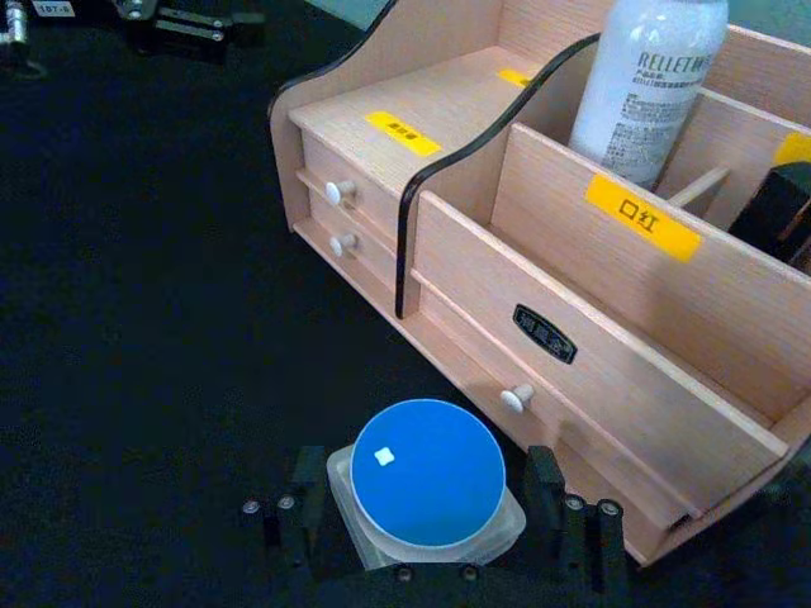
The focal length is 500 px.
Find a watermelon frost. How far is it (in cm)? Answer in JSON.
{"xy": [427, 475], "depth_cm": 17.0}
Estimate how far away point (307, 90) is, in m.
0.28
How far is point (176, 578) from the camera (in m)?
0.20
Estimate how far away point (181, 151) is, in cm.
39.7
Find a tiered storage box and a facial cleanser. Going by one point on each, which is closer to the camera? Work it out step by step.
Tiered storage box: pixel (382, 141), depth ≈ 26.0 cm
Facial cleanser: pixel (646, 82), depth ≈ 19.3 cm
Depths: 19.3 < 26.0
Closer to the camera: facial cleanser
